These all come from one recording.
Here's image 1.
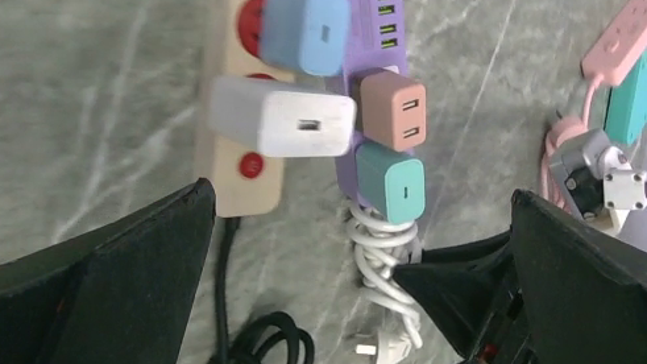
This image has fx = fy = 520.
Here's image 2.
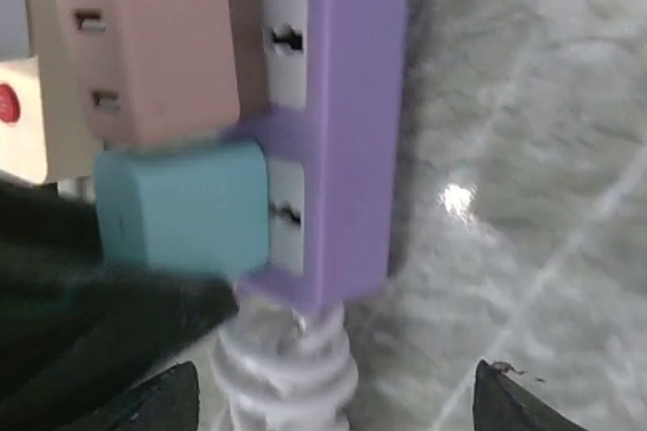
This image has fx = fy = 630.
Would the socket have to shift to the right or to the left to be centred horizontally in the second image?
right
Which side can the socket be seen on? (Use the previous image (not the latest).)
right
